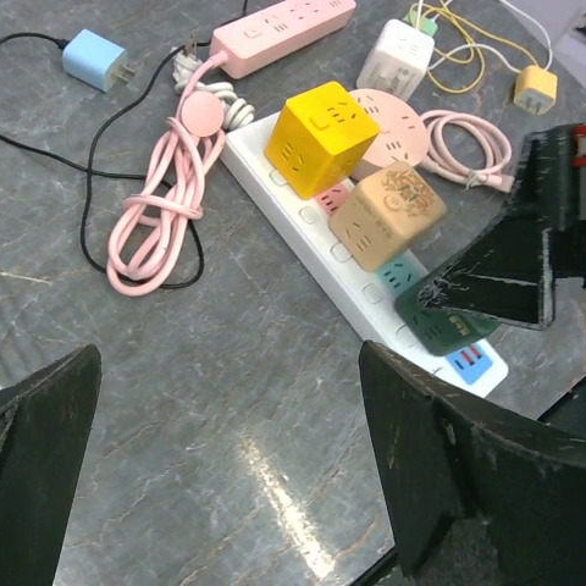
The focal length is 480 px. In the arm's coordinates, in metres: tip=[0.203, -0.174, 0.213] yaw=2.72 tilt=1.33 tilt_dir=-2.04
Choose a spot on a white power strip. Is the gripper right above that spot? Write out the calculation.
White power strip: at (359, 293)
Spot straight below the gripper: (175, 449)
Gap right in the image ~ 0.138 m
Gap up in the image ~ 0.118 m
Image right, in the arm's axes = (cos(yaw), sin(yaw)) = (cos(2.72), sin(2.72)) = (-0.912, 0.409)
Image up, in the arm's axes = (-sin(yaw), cos(yaw)) = (-0.409, -0.912)
Move = gap right * image right + gap up * image up = 0.138 * (-0.912, 0.409) + 0.118 * (-0.409, -0.912) = (-0.174, -0.051) m
Goal = tip + move = (0.203, -0.174) + (-0.174, -0.051) = (0.029, -0.225) m
Length of the move = sqrt((-0.174)**2 + (-0.051)**2) = 0.181 m
Lined up (within 0.02 m)? 0.181 >= 0.02, so no
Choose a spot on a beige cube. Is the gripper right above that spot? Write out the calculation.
Beige cube: at (392, 206)
Spot straight below the gripper: (175, 449)
Gap right in the image ~ 0.139 m
Gap up in the image ~ 0.155 m
Image right, in the arm's axes = (cos(yaw), sin(yaw)) = (cos(2.72), sin(2.72)) = (-0.912, 0.409)
Image up, in the arm's axes = (-sin(yaw), cos(yaw)) = (-0.409, -0.912)
Move = gap right * image right + gap up * image up = 0.139 * (-0.912, 0.409) + 0.155 * (-0.409, -0.912) = (-0.190, -0.085) m
Goal = tip + move = (0.203, -0.174) + (-0.190, -0.085) = (0.013, -0.259) m
Length of the move = sqrt((-0.190)**2 + (-0.085)**2) = 0.208 m
Lined up (within 0.02 m)? 0.208 >= 0.02, so no
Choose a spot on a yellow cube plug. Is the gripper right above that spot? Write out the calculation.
Yellow cube plug: at (324, 133)
Spot straight below the gripper: (175, 449)
Gap right in the image ~ 0.093 m
Gap up in the image ~ 0.217 m
Image right, in the arm's axes = (cos(yaw), sin(yaw)) = (cos(2.72), sin(2.72)) = (-0.912, 0.409)
Image up, in the arm's axes = (-sin(yaw), cos(yaw)) = (-0.409, -0.912)
Move = gap right * image right + gap up * image up = 0.093 * (-0.912, 0.409) + 0.217 * (-0.409, -0.912) = (-0.174, -0.160) m
Goal = tip + move = (0.203, -0.174) + (-0.174, -0.160) = (0.029, -0.334) m
Length of the move = sqrt((-0.174)**2 + (-0.160)**2) = 0.236 m
Lined up (within 0.02 m)? 0.236 >= 0.02, so no
